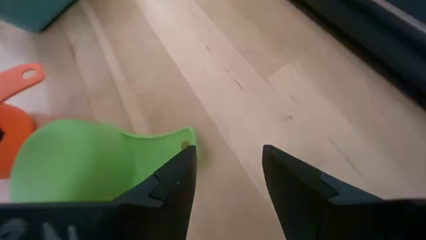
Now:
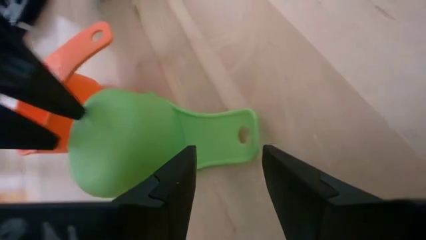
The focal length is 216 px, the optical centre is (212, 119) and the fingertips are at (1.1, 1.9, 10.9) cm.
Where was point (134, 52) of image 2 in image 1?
[66, 87]
